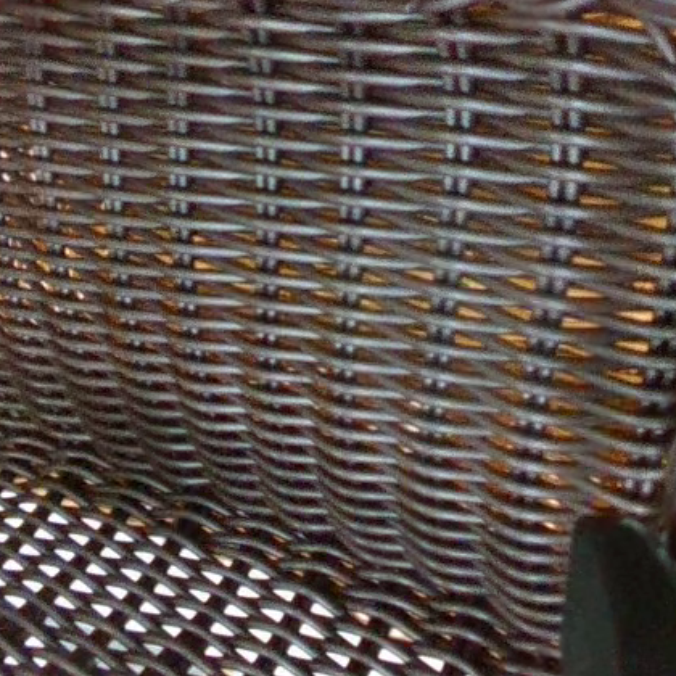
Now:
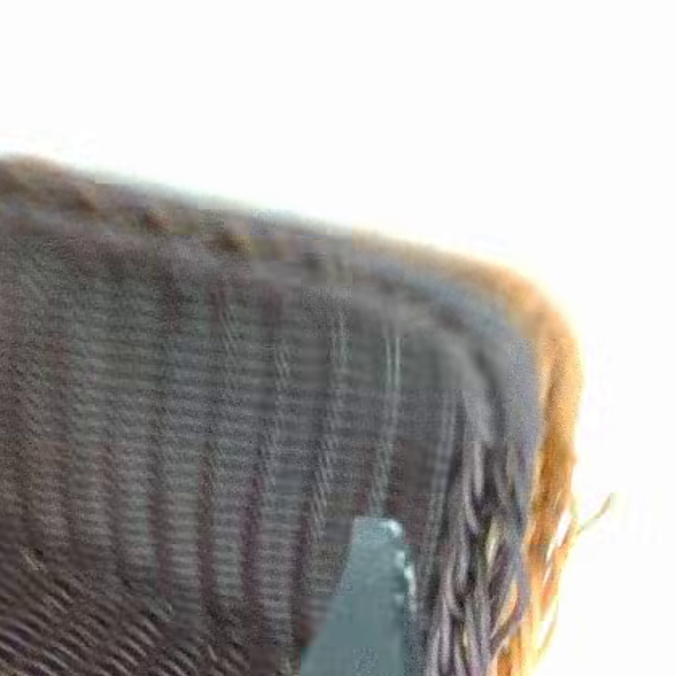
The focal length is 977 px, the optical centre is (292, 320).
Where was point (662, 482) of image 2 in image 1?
out of view
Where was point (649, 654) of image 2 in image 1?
out of view
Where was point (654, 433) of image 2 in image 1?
out of view
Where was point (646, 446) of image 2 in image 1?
out of view
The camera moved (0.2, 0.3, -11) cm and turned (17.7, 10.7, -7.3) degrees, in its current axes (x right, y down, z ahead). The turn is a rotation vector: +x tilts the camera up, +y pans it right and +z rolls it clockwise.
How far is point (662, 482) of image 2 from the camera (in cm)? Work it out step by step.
Match in image 1: out of view, so can't triangulate
Depth by eye ≈ 38.7 cm
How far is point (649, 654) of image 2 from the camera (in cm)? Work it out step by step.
Match in image 1: out of view, so can't triangulate
Depth by eye ≈ 39.0 cm
